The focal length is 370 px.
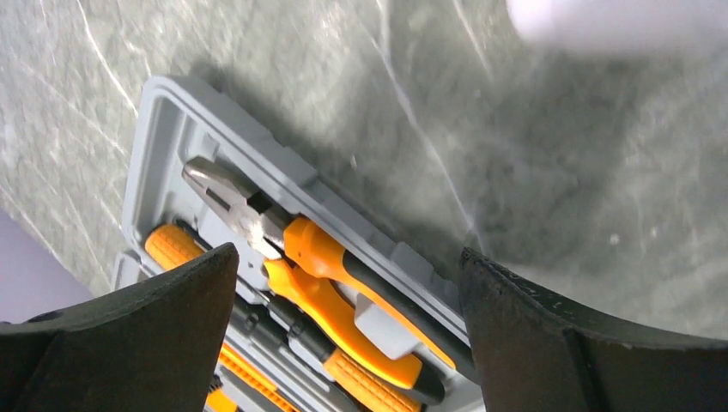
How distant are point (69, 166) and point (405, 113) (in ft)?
0.803

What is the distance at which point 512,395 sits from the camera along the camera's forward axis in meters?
0.094

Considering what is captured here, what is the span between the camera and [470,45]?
117 millimetres

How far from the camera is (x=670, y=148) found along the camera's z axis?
4.22 inches

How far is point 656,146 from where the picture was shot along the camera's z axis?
108 mm

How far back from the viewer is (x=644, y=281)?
0.418 feet

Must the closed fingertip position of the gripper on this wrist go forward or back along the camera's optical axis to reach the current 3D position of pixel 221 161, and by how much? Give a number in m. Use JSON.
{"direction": "forward", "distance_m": 0.029}

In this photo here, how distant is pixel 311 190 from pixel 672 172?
122 millimetres

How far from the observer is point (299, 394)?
0.738ft

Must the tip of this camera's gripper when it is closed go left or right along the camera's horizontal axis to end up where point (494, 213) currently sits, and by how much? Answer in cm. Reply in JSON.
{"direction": "right", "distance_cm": 5.5}

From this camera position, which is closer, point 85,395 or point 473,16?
point 85,395

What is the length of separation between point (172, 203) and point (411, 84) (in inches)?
6.12

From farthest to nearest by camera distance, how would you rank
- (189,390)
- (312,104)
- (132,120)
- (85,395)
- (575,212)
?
(132,120)
(312,104)
(575,212)
(189,390)
(85,395)

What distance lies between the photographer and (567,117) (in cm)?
11.5

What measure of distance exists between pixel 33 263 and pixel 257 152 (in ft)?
1.120

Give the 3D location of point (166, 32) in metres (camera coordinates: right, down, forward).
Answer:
(-0.087, -0.079, 0.164)

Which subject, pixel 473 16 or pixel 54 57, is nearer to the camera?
pixel 473 16

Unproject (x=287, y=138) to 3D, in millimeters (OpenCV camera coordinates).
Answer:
(-33, -31, 163)

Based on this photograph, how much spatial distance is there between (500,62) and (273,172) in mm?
91

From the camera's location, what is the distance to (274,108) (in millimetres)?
159

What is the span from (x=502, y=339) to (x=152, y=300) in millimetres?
90

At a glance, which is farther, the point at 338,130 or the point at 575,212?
the point at 338,130

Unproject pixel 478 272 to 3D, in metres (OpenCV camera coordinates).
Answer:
(0.038, 0.021, 0.122)

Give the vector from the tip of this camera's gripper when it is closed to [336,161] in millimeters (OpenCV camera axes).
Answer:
(-5, -37, 8)

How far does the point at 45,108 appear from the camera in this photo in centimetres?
23.0

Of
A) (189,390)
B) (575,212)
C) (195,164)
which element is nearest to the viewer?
(189,390)

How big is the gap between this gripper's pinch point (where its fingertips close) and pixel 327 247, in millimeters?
10
